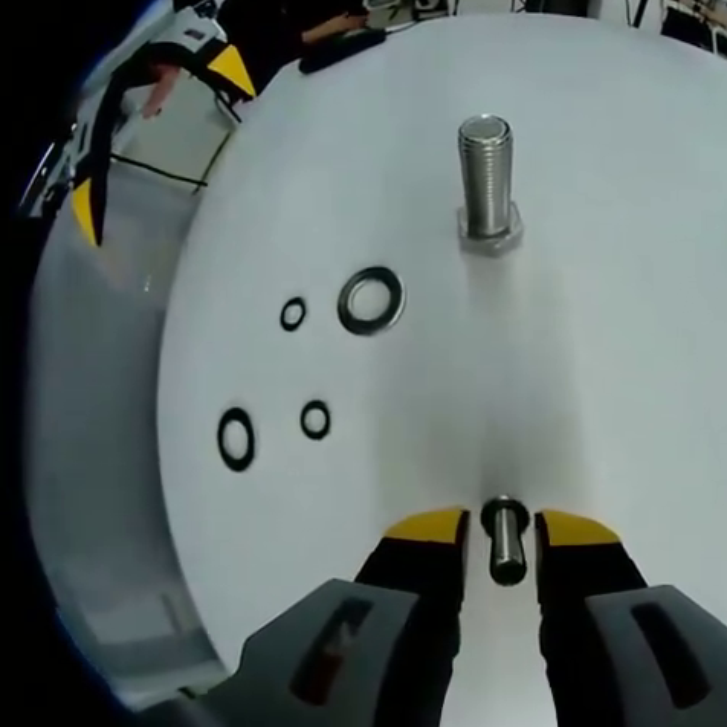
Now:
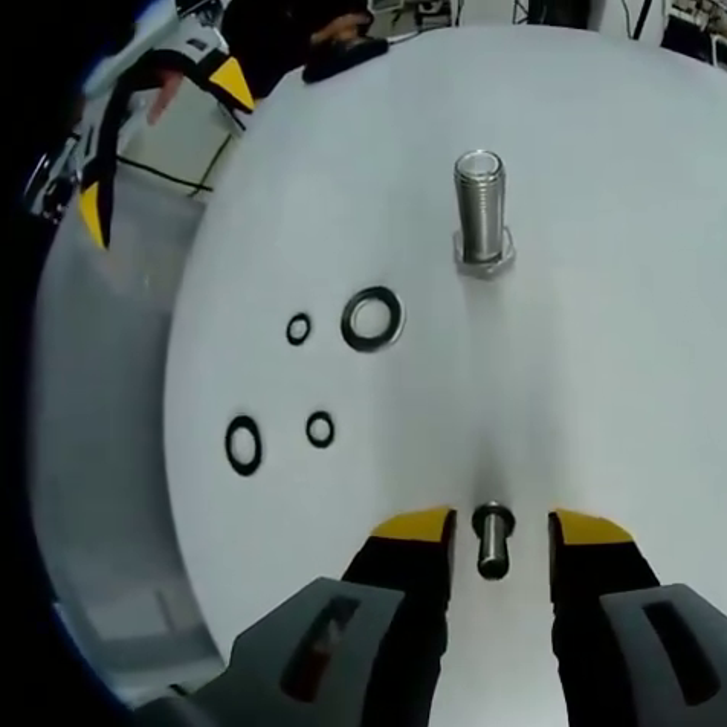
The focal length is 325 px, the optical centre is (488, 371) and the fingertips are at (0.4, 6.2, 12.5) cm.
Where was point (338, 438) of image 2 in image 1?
[334, 429]
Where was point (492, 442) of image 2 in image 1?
[499, 432]
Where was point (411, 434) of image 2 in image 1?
[412, 424]
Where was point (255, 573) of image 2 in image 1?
[251, 574]
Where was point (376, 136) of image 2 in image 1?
[374, 120]
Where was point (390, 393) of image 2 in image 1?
[389, 379]
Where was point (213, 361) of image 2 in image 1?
[206, 352]
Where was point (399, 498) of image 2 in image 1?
[398, 494]
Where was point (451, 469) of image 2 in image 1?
[455, 462]
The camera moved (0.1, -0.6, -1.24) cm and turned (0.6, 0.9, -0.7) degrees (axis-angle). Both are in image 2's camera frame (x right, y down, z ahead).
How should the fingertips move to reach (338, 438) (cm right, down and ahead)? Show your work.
Same point in image 1: (334, 429)
Lens distortion: large, but it mostly cancels out here
With the camera's turn undone = (334, 429) rotated by (-0.6, -0.9, 0.7) degrees = (327, 431)
Parallax in x = 327 - 338 = -11 px
Pixels from centre = 327 - 488 = -161 px
Depth = (focal length * move right - pixels from centre * move ahead) / parallax = (325 * 0.1 - (-161) * (-1.24)) / (-11) = (32.5 - 199.64) / (-11) = -167.14 / (-11) = 15.2 cm
Right of the camera ~ -7.7 cm
Down from the camera ~ 3.5 cm
From the fingertips = (right, down, depth) - fingertips = (-7.7, 3.5, 15.2) - (0.4, 6.2, 12.5) = (-8.1, -2.7, 2.7) cm
Between the fingers? no
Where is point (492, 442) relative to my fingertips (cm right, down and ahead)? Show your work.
Same point in image 1: (499, 432)
Lens distortion: small
With the camera's turn undone = (499, 432) rotated by (-0.6, -0.9, 0.7) degrees = (493, 436)
Parallax in y = 436 - 442 = -6 px, too small to triangulate
Depth ~ 15.0 cm
Right of the camera = (x - centre x) * depth / focal length = (492 - 488) * 15.0 / 325 = 0.2 cm
Down from the camera = (y - centre y) * depth / focal length = (442 - 371) * 15.0 / 325 = 3.3 cm
From the fingertips = (right, down, depth) - fingertips = (0.2, 3.3, 15.0) - (0.4, 6.2, 12.5) = (-0.2, -2.9, 2.5) cm
Between the fingers? no
